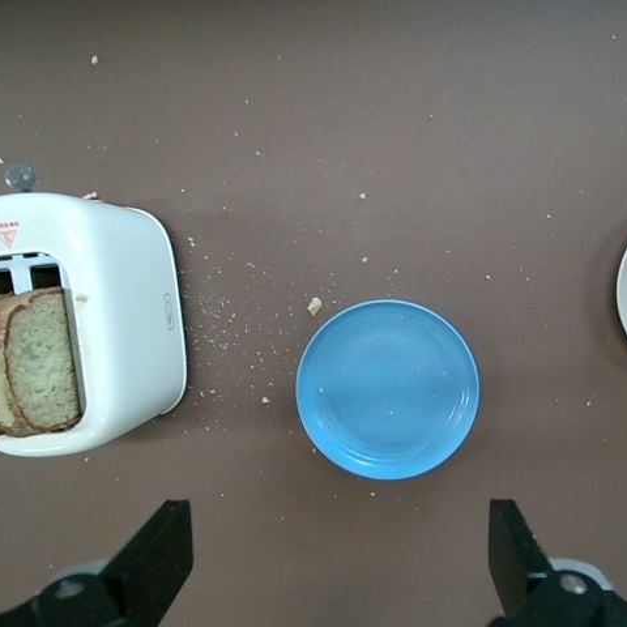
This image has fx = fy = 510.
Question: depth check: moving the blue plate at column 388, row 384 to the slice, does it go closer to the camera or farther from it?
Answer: closer

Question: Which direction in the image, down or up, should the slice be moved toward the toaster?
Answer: up

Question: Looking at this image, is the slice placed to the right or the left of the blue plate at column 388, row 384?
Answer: left

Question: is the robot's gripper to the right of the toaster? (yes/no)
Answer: yes

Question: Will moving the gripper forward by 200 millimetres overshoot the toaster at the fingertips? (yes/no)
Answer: no

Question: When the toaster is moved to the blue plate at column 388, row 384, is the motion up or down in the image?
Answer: down

